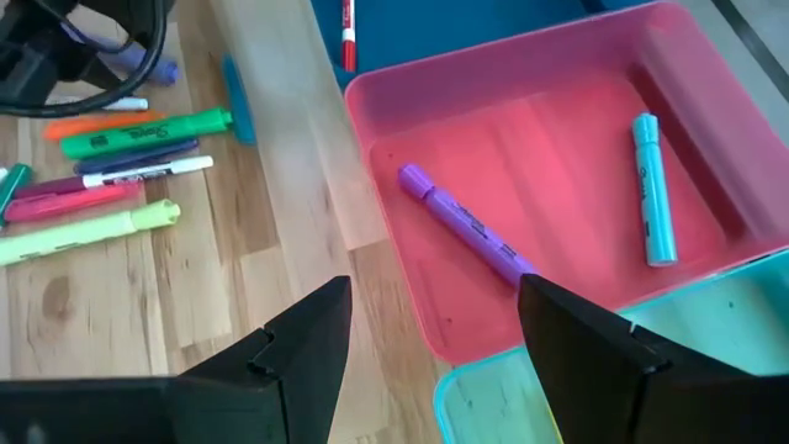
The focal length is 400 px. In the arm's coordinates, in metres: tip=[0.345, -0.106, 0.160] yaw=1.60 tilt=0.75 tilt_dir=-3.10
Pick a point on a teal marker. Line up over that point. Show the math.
Teal marker: at (652, 191)
Going straight down, the gripper lands at: (421, 345)
Error right in the picture ≈ 0.169 m
Error up in the picture ≈ 0.106 m
Picture right, in the arm's axes = (cos(yaw), sin(yaw)) = (cos(1.60), sin(1.60)) = (-0.029, 1.000)
Picture up, in the arm's axes = (-sin(yaw), cos(yaw)) = (-1.000, -0.029)
Move = error right × picture right + error up × picture up = 0.169 × (-0.029, 1.000) + 0.106 × (-1.000, -0.029) = (-0.111, 0.166) m
New position = tip + move = (0.345, -0.106) + (-0.111, 0.166) = (0.234, 0.060) m
Length of the move = √((-0.111)² + 0.166²) = 0.200 m
Already lined up (within 0.02 m)? 0.200 ≥ 0.02, so no
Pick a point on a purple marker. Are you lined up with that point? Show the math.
Purple marker: at (469, 228)
Going straight down, the gripper lands at: (421, 345)
Error right in the picture ≈ 0.033 m
Error up in the picture ≈ 0.076 m
Picture right, in the arm's axes = (cos(yaw), sin(yaw)) = (cos(1.60), sin(1.60)) = (-0.029, 1.000)
Picture up, in the arm's axes = (-sin(yaw), cos(yaw)) = (-1.000, -0.029)
Move = error right × picture right + error up × picture up = 0.033 × (-0.029, 1.000) + 0.076 × (-1.000, -0.029) = (-0.077, 0.031) m
New position = tip + move = (0.345, -0.106) + (-0.077, 0.031) = (0.268, -0.075) m
Length of the move = √((-0.077)² + 0.031²) = 0.083 m
Lined up (within 0.02 m)? 0.083 ≥ 0.02, so no
